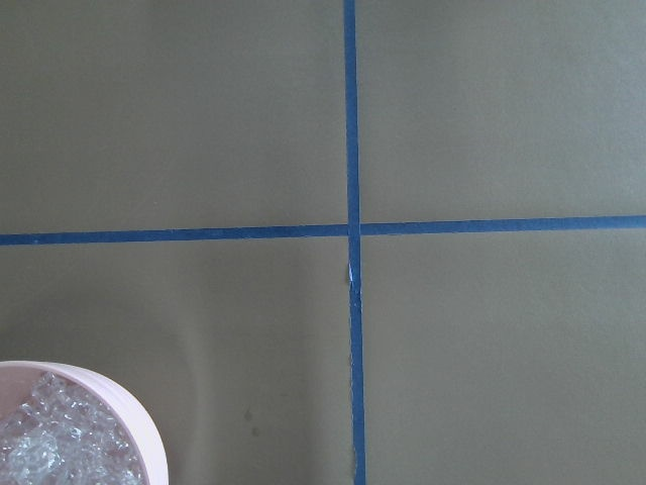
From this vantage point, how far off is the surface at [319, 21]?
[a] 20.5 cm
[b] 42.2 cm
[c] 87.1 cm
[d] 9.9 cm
b
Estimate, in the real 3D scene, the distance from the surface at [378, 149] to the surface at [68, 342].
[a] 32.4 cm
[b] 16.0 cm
a
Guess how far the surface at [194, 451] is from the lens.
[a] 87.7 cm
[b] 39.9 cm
b
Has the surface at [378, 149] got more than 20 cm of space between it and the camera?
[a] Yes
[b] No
a
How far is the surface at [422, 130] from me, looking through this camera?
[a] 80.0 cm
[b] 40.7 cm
b
